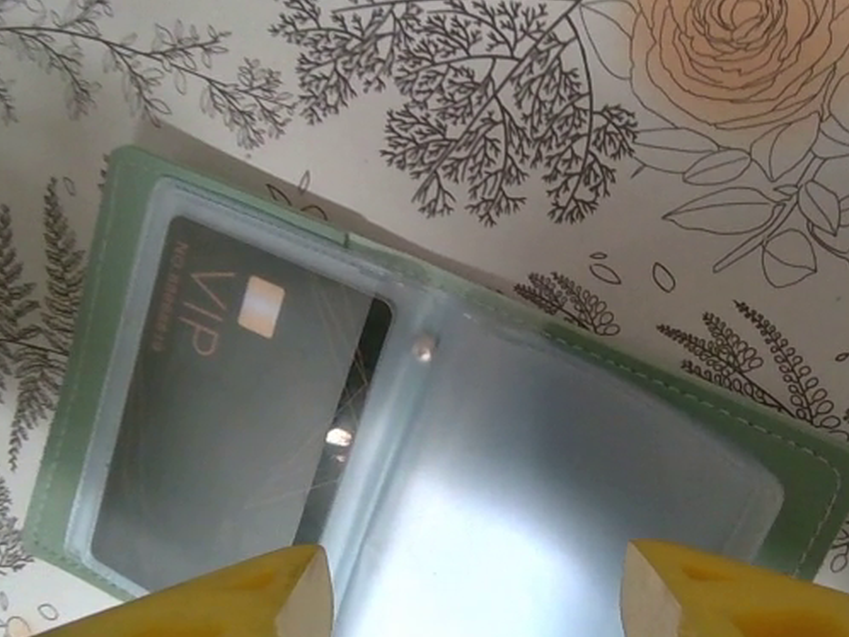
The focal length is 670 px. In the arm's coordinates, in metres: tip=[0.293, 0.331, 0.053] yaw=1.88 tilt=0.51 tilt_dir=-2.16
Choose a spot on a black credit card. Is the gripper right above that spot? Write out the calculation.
Black credit card: pixel (261, 346)
Going straight down, the gripper lands at: (537, 494)
Gap right in the picture ≈ -0.056 m
Gap up in the picture ≈ 0.028 m
Picture right, in the arm's axes = (cos(yaw), sin(yaw)) = (cos(1.88), sin(1.88)) = (-0.304, 0.953)
Picture up, in the arm's axes = (-sin(yaw), cos(yaw)) = (-0.953, -0.304)
Move = gap right × picture right + gap up × picture up = -0.056 × (-0.304, 0.953) + 0.028 × (-0.953, -0.304) = (-0.010, -0.062) m
New position = tip + move = (0.293, 0.331) + (-0.010, -0.062) = (0.283, 0.269) m
Distance to move = √((-0.010)² + (-0.062)²) = 0.063 m
Lined up (within 0.02 m)? 0.063 ≥ 0.02, so no
